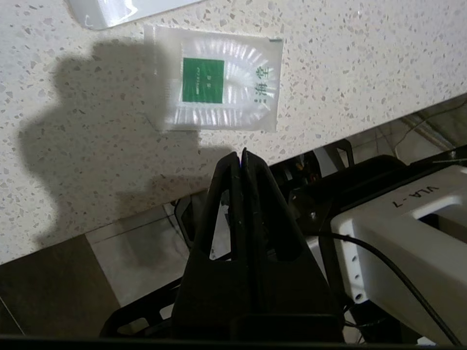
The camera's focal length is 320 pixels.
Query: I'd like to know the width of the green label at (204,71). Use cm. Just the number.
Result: 2.8
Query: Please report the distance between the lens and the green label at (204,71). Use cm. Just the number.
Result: 22.1
